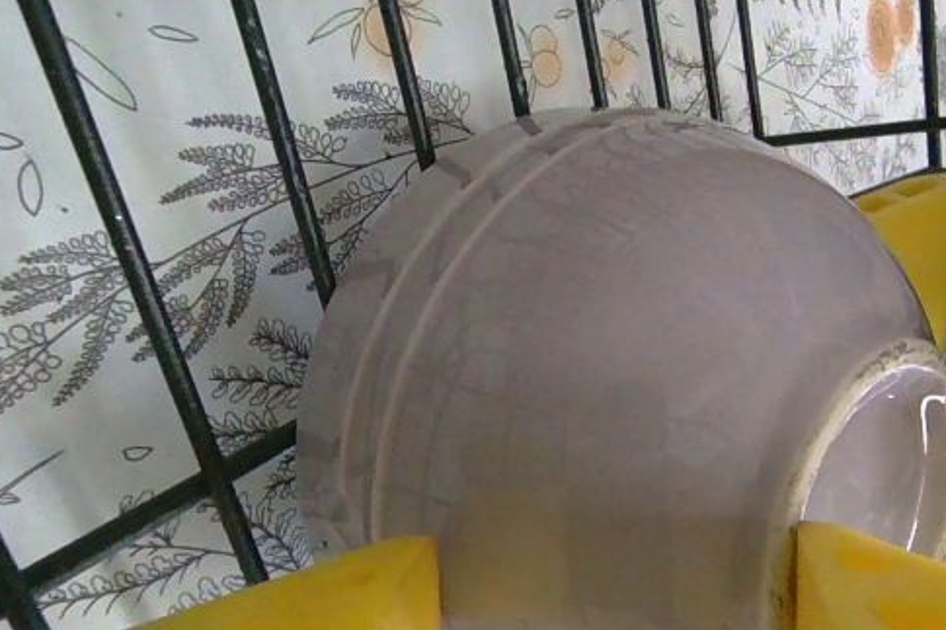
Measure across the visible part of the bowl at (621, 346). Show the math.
Physical size ≈ 8.0 cm
Opposite edges: (442, 617), (842, 197)
Apparent size = √((842 − 442)² + (617 − 197)²) = 580 px
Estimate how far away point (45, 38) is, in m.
0.101
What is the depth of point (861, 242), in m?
0.110
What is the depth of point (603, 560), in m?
0.088
